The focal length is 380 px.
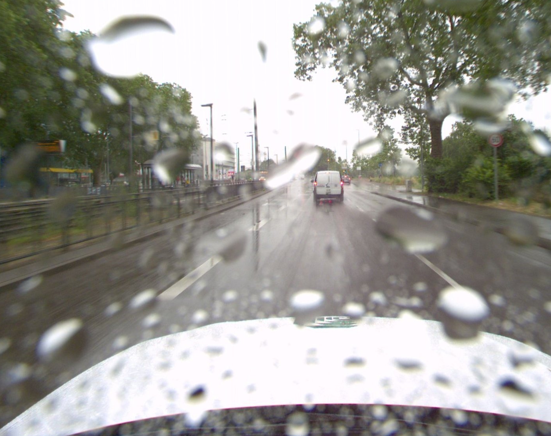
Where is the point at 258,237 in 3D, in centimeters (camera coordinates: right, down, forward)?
(-36, 44, 960)

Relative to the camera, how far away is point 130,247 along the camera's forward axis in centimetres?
875

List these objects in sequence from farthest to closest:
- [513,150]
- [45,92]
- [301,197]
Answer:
[45,92]
[513,150]
[301,197]

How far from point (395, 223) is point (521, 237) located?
3.59 metres

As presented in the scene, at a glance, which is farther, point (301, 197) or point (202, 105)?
point (301, 197)

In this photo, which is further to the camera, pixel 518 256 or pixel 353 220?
pixel 353 220

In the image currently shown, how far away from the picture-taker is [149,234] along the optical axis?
987 centimetres

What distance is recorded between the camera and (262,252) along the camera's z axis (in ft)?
25.8

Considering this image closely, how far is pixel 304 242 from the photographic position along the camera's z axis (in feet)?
28.9

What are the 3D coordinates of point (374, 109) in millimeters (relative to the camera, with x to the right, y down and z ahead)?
(8033, -8579, 29038)

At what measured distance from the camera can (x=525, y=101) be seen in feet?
45.2

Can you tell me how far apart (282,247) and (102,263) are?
10.9 feet

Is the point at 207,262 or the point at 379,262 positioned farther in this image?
the point at 207,262

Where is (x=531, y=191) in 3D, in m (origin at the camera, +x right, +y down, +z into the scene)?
(9.99, -0.97, 13.71)

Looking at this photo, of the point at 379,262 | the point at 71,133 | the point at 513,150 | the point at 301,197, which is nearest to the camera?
the point at 379,262

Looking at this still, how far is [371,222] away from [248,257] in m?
5.89

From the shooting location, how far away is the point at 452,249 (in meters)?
7.42

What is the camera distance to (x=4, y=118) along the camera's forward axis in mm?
41141

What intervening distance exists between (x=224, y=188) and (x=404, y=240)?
12424mm

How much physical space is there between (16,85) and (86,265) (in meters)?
34.5

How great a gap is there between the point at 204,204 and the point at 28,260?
30.2 feet

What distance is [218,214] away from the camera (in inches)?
608

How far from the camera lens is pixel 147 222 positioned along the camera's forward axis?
11229 mm
